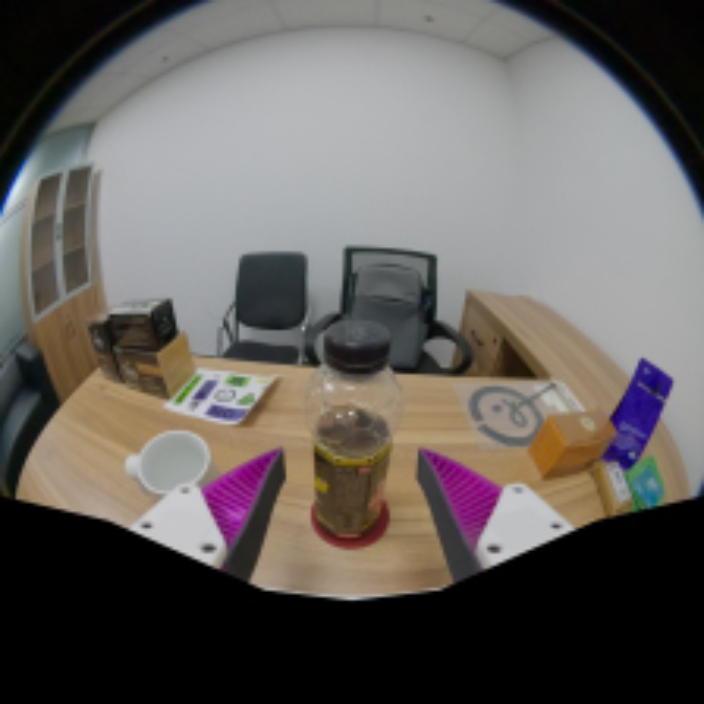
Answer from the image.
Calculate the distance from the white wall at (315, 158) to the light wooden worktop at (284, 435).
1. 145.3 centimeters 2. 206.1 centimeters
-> 1.
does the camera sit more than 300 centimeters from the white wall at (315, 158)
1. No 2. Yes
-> 1.
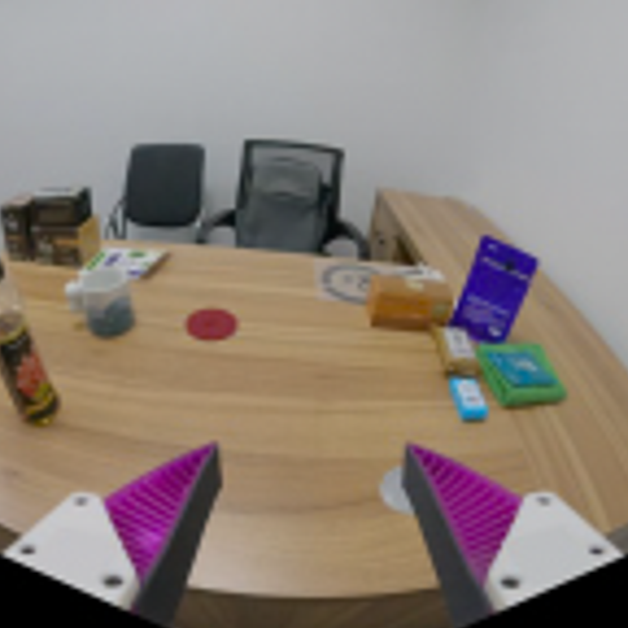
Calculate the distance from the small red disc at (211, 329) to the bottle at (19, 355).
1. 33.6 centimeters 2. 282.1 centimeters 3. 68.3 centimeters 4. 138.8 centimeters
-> 1.
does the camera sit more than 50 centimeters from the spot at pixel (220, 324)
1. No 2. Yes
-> 2.
